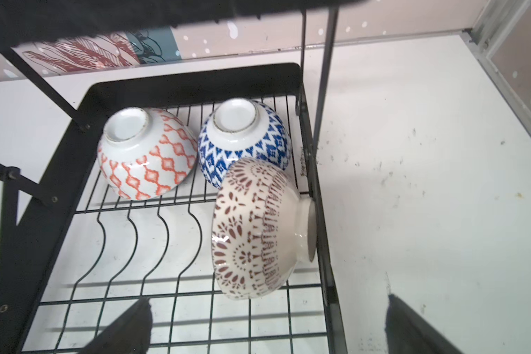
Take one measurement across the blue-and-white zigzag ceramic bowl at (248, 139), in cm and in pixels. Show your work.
Actual size: about 9.8 cm
Edge pixels: (198, 150), (284, 127)
Size in pixels = sqrt((284 - 198)^2 + (150 - 127)^2) = 89 px
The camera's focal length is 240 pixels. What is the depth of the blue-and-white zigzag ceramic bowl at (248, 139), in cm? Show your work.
Depth = focal length * actual size / size in pixels = 240 * 9.8 / 89 = 26.4 cm
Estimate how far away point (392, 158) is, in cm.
30.2
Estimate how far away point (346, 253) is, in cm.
25.0
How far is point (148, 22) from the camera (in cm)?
6.4
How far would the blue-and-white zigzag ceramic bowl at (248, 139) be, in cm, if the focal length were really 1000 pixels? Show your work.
Depth = focal length * actual size / size in pixels = 1000 * 9.8 / 89 = 110.1 cm
